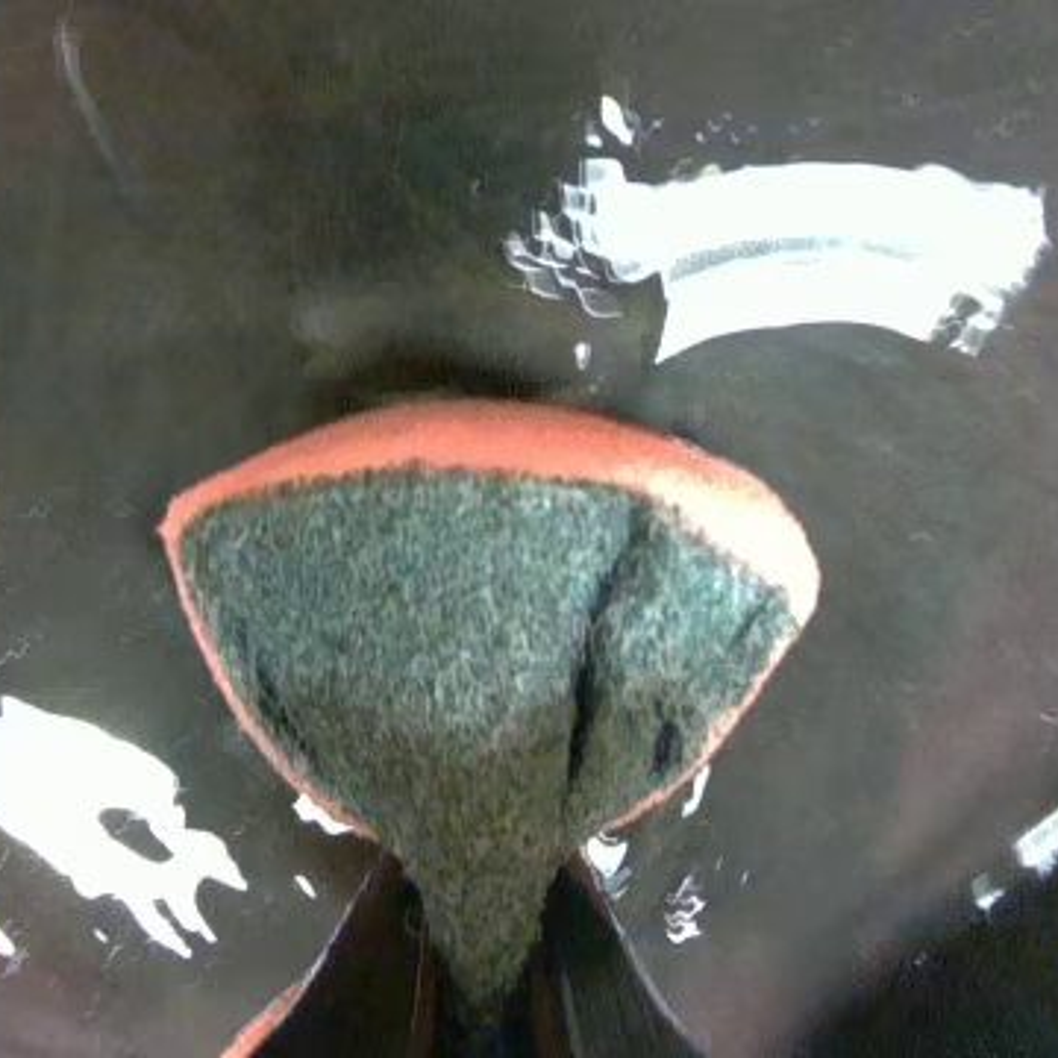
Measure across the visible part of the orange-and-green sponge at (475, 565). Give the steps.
Actual size ~ 4.4 cm
Opposite edges: (359, 415), (658, 804)
Apparent size = sqrt((658 - 359)**2 + (804 - 415)**2) = 491 px
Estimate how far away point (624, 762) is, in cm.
8.0
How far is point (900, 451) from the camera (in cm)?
10.7
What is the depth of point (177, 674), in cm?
11.2
